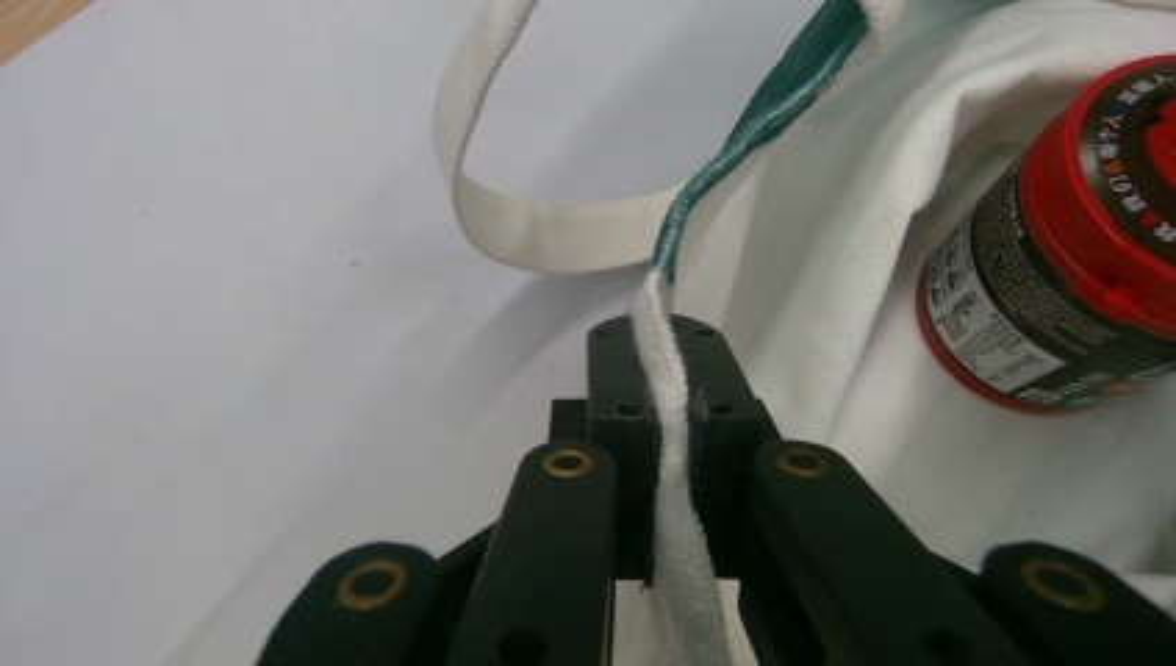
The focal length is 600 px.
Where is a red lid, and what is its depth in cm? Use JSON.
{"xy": [1099, 159], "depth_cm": 12.4}
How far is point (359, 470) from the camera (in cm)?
18.2
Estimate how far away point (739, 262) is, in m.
0.194
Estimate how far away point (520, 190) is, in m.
0.218
